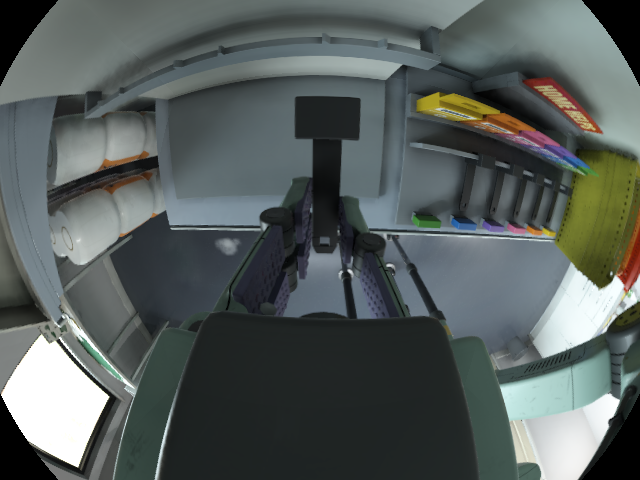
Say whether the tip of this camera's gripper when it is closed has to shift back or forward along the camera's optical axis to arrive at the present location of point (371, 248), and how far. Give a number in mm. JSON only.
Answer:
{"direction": "back", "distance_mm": 39}

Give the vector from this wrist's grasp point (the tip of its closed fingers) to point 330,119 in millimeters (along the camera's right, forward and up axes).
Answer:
(1, -52, 38)

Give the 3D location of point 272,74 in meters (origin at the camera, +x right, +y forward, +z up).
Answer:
(-0.063, 0.219, 0.219)

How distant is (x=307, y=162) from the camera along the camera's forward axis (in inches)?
11.28

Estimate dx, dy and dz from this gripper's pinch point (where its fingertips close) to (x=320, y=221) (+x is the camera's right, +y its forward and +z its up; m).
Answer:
(-0.003, 0.012, 0.000)

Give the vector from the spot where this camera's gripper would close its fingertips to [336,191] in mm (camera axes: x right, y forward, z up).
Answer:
(7, 2, 19)

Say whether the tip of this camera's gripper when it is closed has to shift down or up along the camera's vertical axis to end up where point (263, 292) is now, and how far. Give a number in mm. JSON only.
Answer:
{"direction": "down", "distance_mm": 30}

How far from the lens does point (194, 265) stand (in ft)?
4.44

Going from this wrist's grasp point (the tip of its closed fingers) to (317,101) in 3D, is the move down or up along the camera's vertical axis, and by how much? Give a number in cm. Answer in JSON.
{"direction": "up", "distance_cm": 4.6}

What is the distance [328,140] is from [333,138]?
4.0 centimetres

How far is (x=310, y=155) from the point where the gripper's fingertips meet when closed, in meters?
0.18

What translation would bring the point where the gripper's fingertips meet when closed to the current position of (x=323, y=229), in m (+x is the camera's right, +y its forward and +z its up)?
(-0.001, 0.015, -0.005)

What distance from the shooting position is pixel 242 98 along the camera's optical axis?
24.4 centimetres

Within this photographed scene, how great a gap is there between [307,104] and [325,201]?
0.07 meters

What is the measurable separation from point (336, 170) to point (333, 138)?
0.04 m

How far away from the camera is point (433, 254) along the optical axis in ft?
4.15

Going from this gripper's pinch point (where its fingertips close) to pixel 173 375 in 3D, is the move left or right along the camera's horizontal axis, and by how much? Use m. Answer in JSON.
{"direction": "left", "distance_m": 0.034}

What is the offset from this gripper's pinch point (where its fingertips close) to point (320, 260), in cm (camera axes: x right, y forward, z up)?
(0.0, 116.8, -13.7)

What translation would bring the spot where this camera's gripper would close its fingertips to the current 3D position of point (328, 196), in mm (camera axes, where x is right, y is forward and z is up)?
(2, 4, 16)

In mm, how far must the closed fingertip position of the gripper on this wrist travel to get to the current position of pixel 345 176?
183
